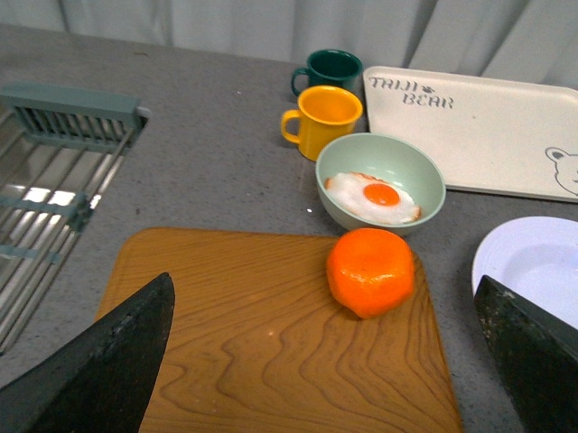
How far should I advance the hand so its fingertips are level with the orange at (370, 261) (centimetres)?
Roughly 16.0 centimetres ahead of the tips.
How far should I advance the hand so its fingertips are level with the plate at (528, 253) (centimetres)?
Roughly 22.5 centimetres ahead of the tips.
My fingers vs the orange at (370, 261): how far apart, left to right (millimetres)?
57 millimetres right, more or less.
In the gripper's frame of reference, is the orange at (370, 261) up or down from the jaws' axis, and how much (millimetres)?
Move the gripper 108 millimetres down.
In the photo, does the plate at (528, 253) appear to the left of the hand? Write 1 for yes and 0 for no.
0
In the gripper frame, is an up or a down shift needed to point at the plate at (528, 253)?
Shift down.
